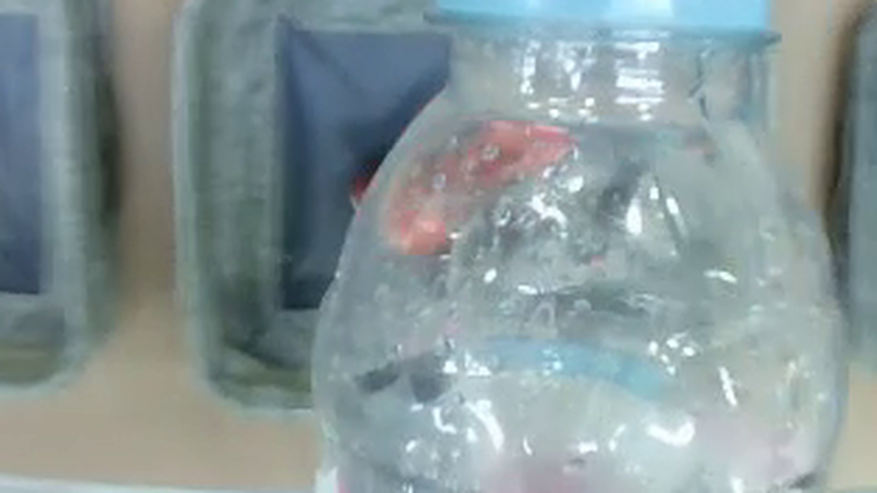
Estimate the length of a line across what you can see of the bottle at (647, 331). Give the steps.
True size ~ 5.4 cm
Edge pixels: (318, 328), (839, 333)
Size in pixels = sqrt((839 - 318)**2 + (333 - 328)**2) = 521 px
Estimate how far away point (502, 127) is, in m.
0.096
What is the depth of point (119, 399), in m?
0.569
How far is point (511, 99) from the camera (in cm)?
9.5
